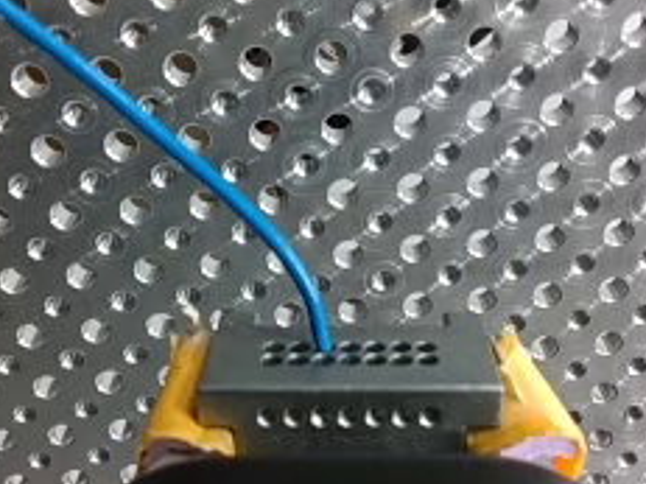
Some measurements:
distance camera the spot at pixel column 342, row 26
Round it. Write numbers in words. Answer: Twenty-two centimetres.
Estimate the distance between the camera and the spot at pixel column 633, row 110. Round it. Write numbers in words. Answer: Twenty-three centimetres.
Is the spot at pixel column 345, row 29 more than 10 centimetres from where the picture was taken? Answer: Yes.
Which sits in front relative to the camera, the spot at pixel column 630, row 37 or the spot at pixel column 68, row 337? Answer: The spot at pixel column 630, row 37.
